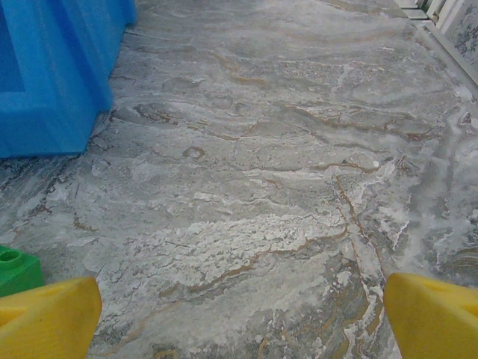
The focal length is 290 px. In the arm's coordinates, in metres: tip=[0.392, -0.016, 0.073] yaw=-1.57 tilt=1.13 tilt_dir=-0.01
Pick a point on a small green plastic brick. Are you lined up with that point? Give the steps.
Small green plastic brick: pixel (20, 269)
Spot straight below the gripper: (241, 330)
Error right in the image ≈ -0.099 m
Error up in the image ≈ 0.020 m
Image right, in the arm's axes = (cos(yaw), sin(yaw)) = (cos(-1.57), sin(-1.57)) = (0.001, -1.000)
Image up, in the arm's axes = (-sin(yaw), cos(yaw)) = (1.000, 0.001)
Move = error right × image right + error up × image up = -0.099 × (0.001, -1.000) + 0.020 × (1.000, 0.001) = (0.020, 0.099) m
New position = tip + move = (0.392, -0.016) + (0.020, 0.099) = (0.412, 0.083) m
Distance to move = √(0.020² + 0.099²) = 0.101 m
Lined up (within 0.02 m)? 0.101 ≥ 0.02, so no
